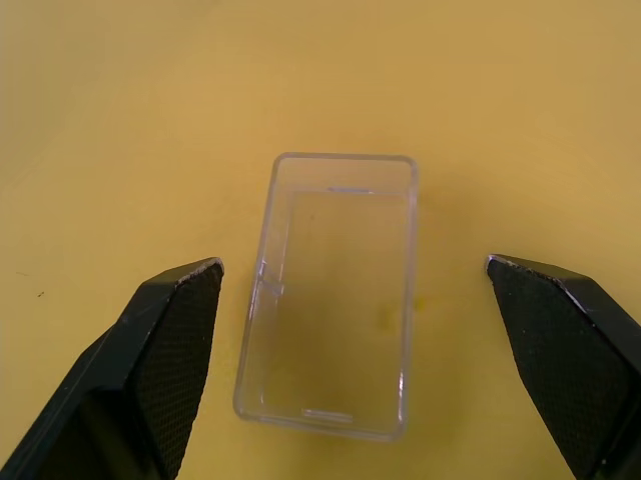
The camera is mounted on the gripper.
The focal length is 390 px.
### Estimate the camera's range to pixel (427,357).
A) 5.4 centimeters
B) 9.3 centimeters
B

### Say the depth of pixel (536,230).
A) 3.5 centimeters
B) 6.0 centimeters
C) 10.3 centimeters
C

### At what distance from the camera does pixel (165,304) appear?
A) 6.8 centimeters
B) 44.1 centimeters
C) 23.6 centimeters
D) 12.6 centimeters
A

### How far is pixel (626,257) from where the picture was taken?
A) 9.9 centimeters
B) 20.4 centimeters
A

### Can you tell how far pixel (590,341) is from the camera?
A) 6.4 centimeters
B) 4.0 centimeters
A

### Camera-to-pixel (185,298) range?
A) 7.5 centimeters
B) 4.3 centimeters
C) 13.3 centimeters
A

